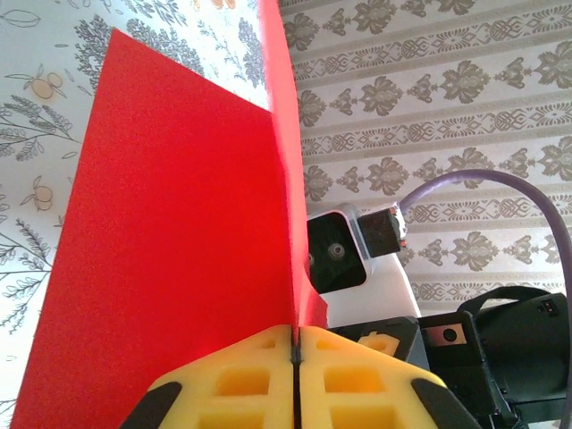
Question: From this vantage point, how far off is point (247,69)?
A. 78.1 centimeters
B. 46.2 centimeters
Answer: B

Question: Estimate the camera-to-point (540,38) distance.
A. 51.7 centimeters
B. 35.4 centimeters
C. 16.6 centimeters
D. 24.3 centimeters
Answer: A

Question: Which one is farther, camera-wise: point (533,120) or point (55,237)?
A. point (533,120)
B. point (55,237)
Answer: A

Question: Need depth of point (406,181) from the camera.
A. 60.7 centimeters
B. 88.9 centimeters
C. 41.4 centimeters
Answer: A

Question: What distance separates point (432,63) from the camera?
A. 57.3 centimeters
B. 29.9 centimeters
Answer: A

